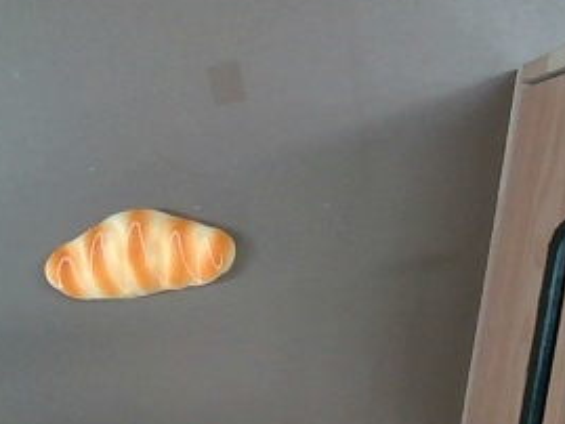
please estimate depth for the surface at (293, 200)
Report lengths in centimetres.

approximately 61.0 cm

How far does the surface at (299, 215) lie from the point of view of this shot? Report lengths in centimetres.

approximately 61.0 cm

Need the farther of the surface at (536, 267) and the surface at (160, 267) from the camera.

the surface at (160, 267)

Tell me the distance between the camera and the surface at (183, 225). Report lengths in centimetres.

approximately 59.2 cm

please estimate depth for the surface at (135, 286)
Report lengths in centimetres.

approximately 58.8 cm

